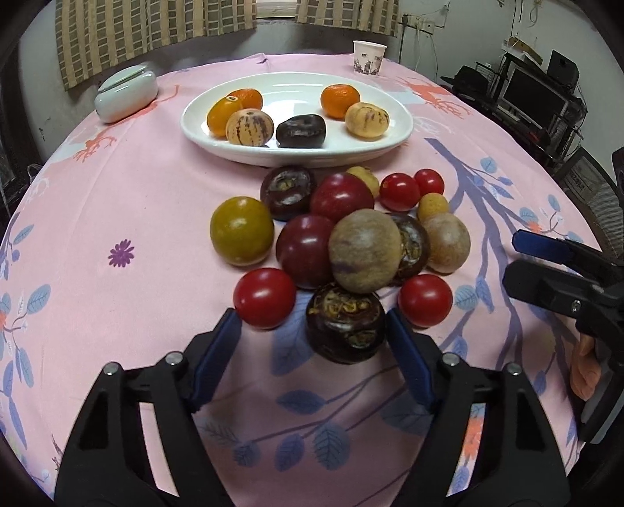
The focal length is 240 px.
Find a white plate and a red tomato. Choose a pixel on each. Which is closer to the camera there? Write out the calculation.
White plate: at (289, 94), depth: about 28.9 cm
Red tomato: at (265, 295), depth: about 10.6 cm
Compare the depths: 10.6 < 28.9
Answer: red tomato
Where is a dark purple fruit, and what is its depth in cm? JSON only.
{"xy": [345, 324], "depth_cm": 10.3}
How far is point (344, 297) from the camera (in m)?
0.11
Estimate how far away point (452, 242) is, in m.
0.13
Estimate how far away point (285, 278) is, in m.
0.12
